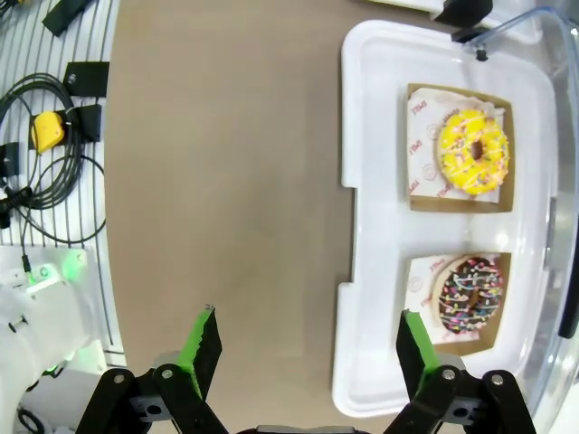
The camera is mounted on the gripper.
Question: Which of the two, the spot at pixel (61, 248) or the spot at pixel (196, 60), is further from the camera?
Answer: the spot at pixel (61, 248)

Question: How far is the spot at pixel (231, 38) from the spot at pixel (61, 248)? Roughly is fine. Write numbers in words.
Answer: forty-three centimetres

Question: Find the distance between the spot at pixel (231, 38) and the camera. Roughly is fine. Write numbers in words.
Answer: thirty centimetres

